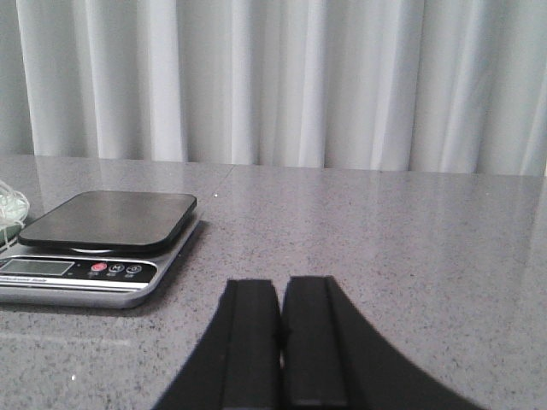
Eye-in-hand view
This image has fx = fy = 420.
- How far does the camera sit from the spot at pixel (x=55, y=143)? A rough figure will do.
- 84cm
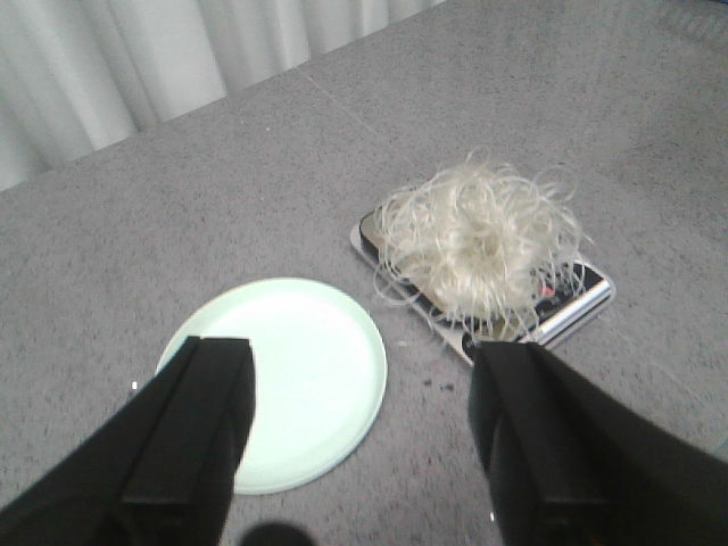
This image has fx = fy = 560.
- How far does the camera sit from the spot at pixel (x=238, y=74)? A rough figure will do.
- 74cm
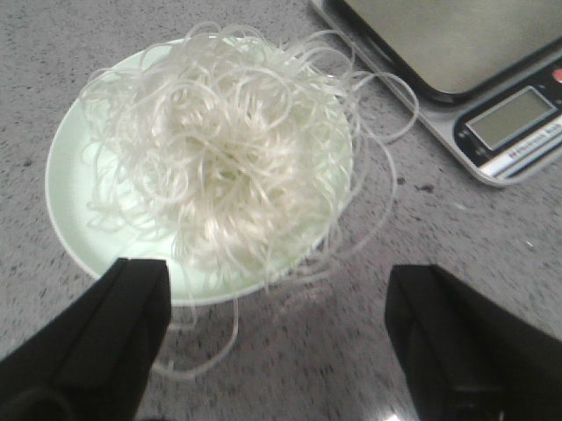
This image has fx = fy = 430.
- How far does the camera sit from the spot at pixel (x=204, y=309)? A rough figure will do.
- 24cm
